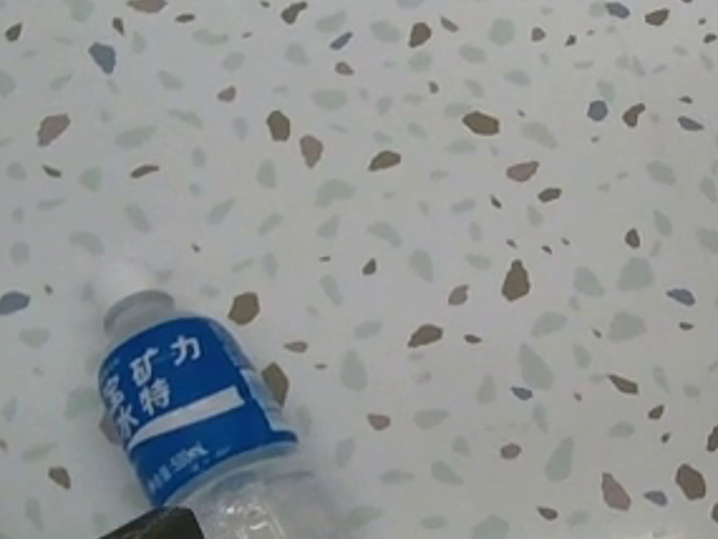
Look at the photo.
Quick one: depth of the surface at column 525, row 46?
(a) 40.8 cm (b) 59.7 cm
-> (b)
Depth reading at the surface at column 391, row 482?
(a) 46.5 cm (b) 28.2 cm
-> (a)
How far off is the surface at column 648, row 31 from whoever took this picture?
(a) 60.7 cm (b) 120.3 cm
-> (a)
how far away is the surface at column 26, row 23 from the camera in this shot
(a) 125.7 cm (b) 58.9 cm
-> (b)
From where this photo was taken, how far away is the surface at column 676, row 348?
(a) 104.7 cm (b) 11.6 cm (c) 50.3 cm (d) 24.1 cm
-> (c)
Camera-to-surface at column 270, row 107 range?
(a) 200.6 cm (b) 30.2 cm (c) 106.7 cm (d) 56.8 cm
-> (d)
